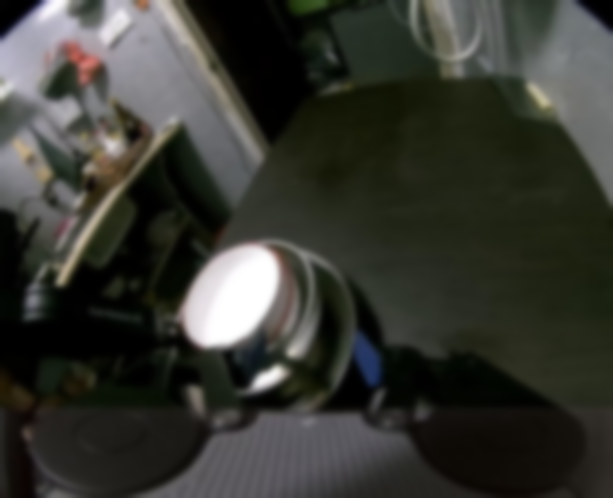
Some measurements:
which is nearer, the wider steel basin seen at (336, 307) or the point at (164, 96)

The wider steel basin seen at (336, 307)

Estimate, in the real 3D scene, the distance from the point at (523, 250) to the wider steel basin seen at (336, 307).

Around 176 mm

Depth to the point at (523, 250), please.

Around 195 mm

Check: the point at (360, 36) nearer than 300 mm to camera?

No

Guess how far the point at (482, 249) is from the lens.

Around 214 mm

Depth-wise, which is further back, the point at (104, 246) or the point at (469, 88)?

The point at (104, 246)

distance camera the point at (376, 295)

Around 229 mm

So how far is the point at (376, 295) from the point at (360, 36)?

Around 1110 mm

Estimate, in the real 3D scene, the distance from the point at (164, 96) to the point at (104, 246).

Around 601 mm

